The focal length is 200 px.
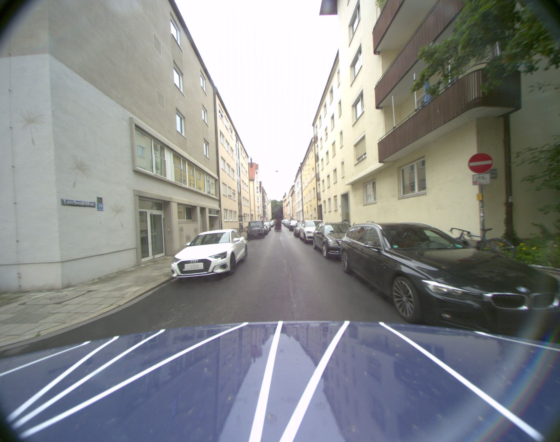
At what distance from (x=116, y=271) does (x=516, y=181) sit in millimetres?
13034

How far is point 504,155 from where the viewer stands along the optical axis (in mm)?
5726

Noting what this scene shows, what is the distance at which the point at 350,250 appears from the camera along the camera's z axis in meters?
5.26

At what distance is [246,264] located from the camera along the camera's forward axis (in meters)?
8.53

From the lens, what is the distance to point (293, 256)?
933 centimetres

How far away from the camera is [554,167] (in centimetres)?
519

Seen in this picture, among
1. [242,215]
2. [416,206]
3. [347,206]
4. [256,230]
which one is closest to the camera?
[416,206]

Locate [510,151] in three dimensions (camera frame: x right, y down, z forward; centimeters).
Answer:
(657, -205, 563)

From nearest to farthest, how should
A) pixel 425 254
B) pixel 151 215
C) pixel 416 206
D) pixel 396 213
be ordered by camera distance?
pixel 425 254 < pixel 416 206 < pixel 151 215 < pixel 396 213

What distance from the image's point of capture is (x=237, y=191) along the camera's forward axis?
2785cm

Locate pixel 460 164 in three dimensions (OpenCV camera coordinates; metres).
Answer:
(5.77, -1.88, 6.35)

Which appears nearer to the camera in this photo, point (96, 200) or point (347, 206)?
point (96, 200)

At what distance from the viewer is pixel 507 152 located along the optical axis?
5.77 m

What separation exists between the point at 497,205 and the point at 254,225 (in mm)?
19534

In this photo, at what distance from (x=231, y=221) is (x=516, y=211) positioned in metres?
22.0

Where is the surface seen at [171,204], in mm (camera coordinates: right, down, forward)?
(-5775, -973, 10349)

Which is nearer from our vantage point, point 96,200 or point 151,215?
point 96,200

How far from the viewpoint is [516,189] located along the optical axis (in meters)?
5.78

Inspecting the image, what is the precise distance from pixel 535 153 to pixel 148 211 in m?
15.1

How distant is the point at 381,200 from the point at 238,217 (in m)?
19.9

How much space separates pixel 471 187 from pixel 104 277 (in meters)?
12.0

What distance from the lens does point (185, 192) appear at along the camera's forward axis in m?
12.2

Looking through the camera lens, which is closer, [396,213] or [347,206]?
[396,213]
